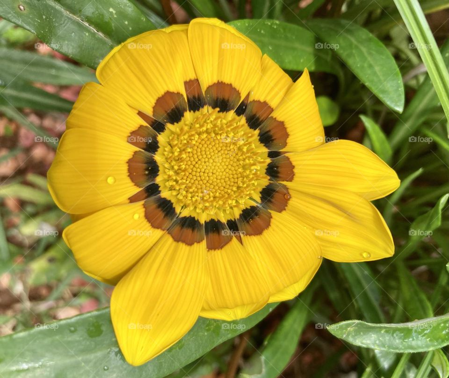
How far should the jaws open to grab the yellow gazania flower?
7.9 cm
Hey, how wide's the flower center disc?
2.5 cm
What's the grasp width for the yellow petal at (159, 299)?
1.9 cm
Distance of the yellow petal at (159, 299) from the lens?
13.6 cm
